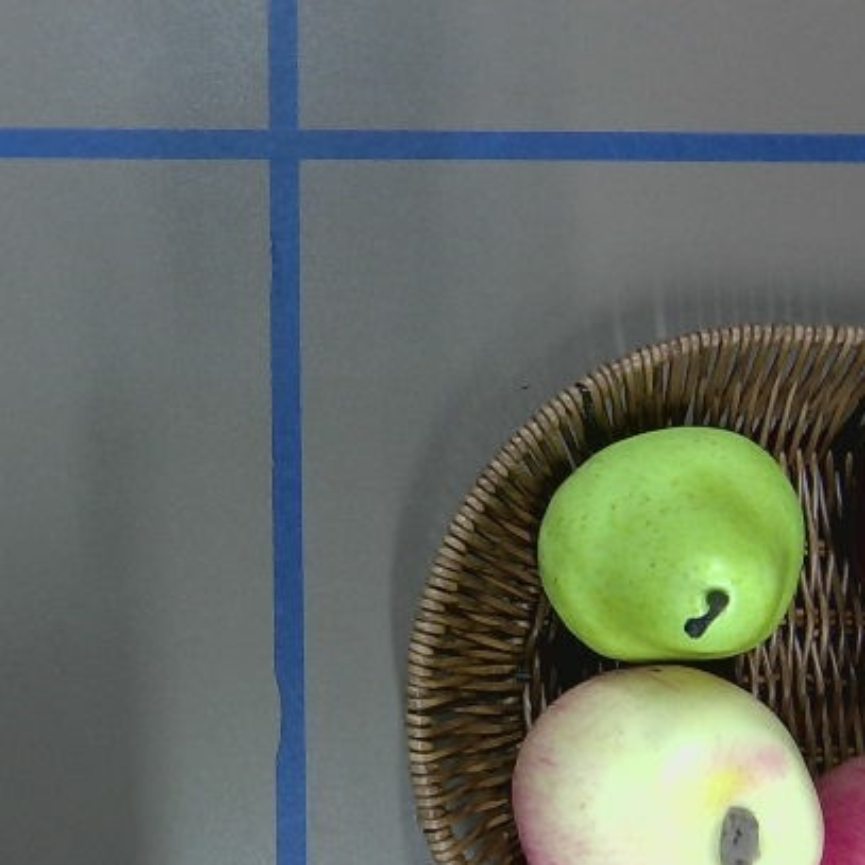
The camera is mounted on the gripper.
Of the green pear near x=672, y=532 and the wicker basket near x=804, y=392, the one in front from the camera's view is the green pear.
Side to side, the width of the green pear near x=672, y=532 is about 0.074 metres.
